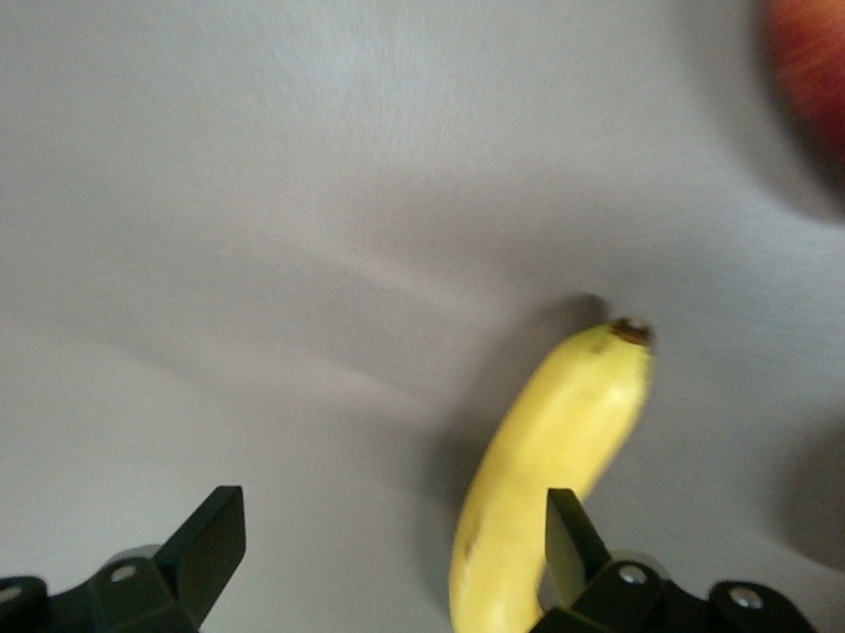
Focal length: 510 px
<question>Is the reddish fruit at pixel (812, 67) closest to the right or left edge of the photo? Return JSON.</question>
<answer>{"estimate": "right"}</answer>
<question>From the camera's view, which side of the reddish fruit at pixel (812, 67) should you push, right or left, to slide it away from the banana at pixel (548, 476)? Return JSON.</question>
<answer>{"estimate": "left"}</answer>
